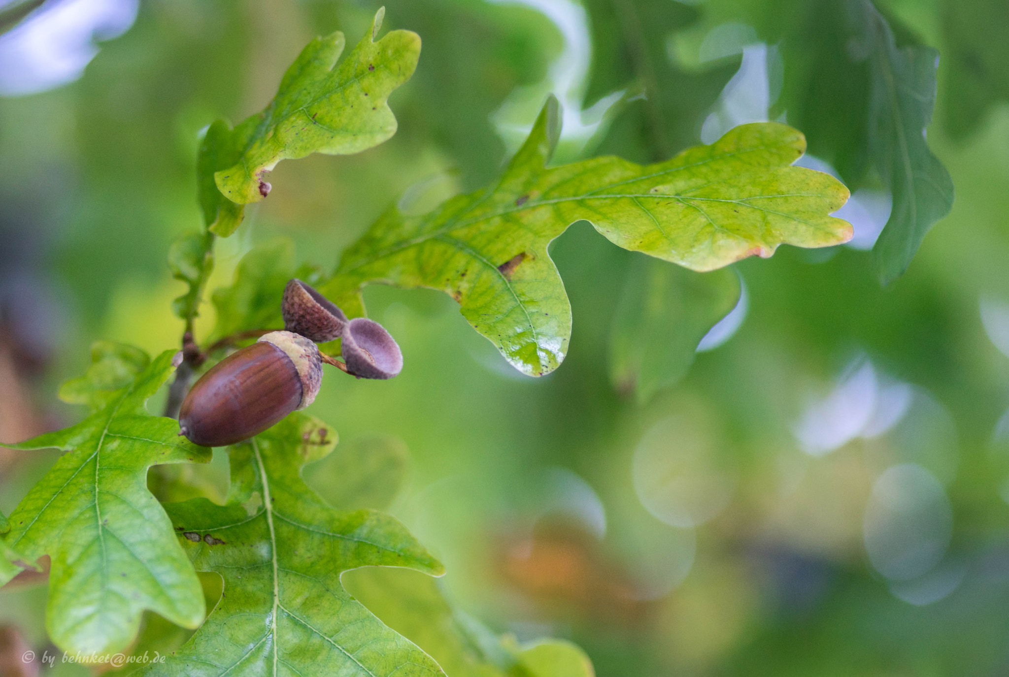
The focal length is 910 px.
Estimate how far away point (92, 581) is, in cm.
14.3
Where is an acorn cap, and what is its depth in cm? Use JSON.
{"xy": [300, 360], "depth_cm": 16.5}
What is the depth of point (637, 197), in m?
0.178
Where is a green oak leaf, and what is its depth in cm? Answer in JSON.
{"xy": [619, 206], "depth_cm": 17.9}
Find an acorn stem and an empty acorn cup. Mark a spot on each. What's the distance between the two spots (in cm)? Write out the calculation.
Acorn stem: pixel (235, 339), depth: about 19.8 cm
Empty acorn cup: pixel (311, 313), depth: about 17.0 cm
Difference across the image: about 2.3 cm
Depth difference = 19.8 - 17.0 = 2.8 cm
Total distance = sqrt(difference across the image^2 + depth difference^2) = sqrt(2.3^2 + 2.8^2) = 3.6 cm
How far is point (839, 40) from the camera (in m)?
0.237
